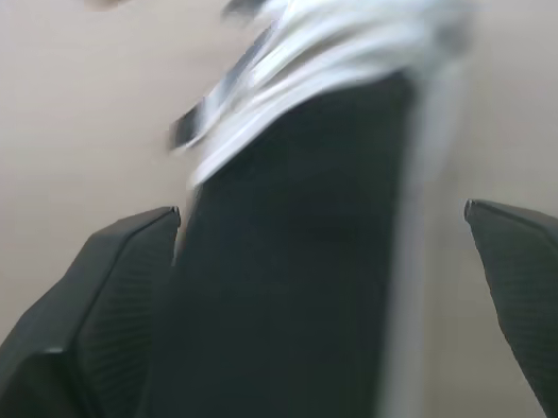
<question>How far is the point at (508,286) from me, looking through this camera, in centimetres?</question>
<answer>Approx. 8.5 centimetres.</answer>
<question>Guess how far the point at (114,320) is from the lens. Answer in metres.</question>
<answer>Approx. 0.066 metres.</answer>
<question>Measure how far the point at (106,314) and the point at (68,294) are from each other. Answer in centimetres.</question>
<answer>Approx. 0.6 centimetres.</answer>
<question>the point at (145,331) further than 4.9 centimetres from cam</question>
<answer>Yes.</answer>
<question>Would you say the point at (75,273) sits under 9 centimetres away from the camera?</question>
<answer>Yes.</answer>
